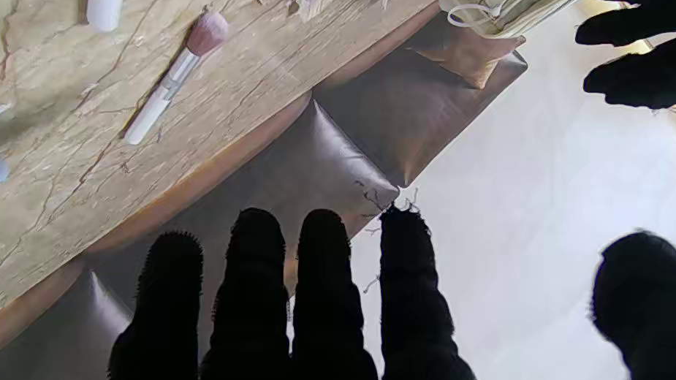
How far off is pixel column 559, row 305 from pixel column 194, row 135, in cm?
60.0
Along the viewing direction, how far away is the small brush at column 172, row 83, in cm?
24.8
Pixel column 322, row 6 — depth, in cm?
34.2
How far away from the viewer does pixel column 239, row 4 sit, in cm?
25.0
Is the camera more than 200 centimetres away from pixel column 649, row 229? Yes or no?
No.
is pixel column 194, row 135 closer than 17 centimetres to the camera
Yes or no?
No.
